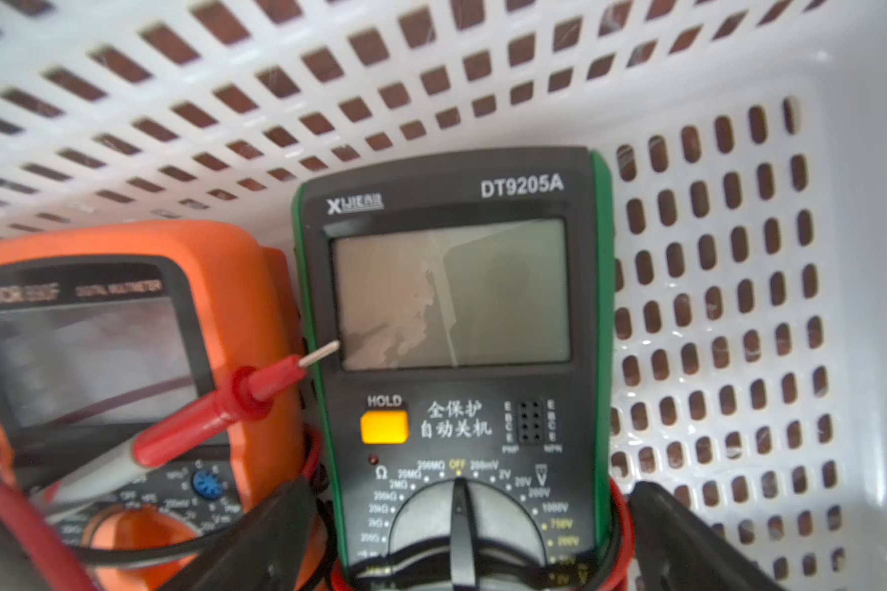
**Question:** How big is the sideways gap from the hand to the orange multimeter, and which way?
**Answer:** 8.1 centimeters left

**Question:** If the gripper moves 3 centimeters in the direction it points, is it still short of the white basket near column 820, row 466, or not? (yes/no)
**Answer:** No

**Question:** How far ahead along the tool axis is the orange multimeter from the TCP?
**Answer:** 0.9 centimeters

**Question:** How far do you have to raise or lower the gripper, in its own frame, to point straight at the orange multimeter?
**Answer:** 5.0 centimeters up

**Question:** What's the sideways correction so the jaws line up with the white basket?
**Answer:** 12.3 centimeters right

